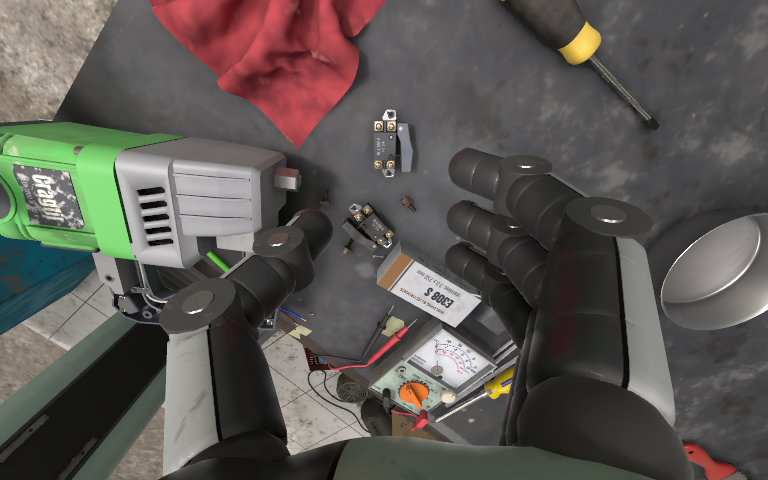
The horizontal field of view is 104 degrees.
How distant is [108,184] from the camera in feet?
0.719

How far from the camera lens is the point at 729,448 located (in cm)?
52.9

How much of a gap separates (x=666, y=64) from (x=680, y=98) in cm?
3.8

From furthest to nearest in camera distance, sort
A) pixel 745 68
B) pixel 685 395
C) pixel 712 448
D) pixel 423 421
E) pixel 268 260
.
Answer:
pixel 712 448 > pixel 685 395 > pixel 423 421 > pixel 745 68 > pixel 268 260

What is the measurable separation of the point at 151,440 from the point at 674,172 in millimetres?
2246

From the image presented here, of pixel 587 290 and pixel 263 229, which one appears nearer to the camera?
pixel 587 290

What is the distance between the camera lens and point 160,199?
0.735 feet

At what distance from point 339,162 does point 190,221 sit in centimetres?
15.0

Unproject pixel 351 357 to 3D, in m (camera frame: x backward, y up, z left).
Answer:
(-0.437, -0.170, 0.047)

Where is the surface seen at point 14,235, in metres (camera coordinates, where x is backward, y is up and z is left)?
(-0.245, 0.004, 0.300)

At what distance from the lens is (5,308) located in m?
0.765

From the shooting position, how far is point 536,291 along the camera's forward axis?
91 millimetres

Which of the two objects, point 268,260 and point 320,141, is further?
point 320,141

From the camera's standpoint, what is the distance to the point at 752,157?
317mm

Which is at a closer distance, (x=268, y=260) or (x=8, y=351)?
(x=268, y=260)

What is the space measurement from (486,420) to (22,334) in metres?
1.844

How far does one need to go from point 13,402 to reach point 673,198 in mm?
1061

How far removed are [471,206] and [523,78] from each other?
234 mm

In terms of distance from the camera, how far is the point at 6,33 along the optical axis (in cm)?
81.4

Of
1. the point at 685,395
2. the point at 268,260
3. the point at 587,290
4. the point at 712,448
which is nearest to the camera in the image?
the point at 587,290

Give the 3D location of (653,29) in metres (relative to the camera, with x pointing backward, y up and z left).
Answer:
(-0.270, 0.188, -0.241)

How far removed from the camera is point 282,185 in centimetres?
26.7

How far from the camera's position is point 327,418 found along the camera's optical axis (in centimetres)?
148.5
